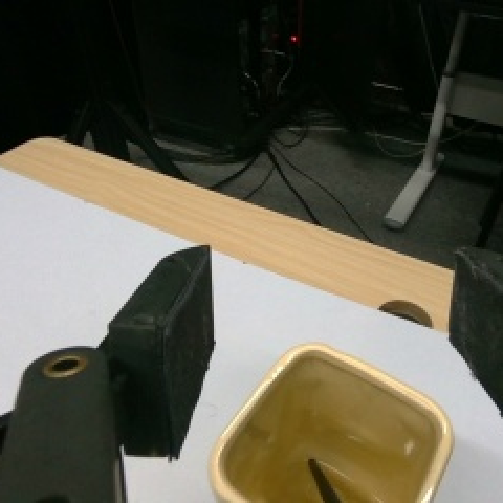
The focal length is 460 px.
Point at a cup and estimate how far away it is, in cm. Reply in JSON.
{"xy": [334, 441], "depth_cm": 25.4}
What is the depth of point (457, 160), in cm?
182.5
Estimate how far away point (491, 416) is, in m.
0.304
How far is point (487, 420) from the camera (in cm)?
30.2
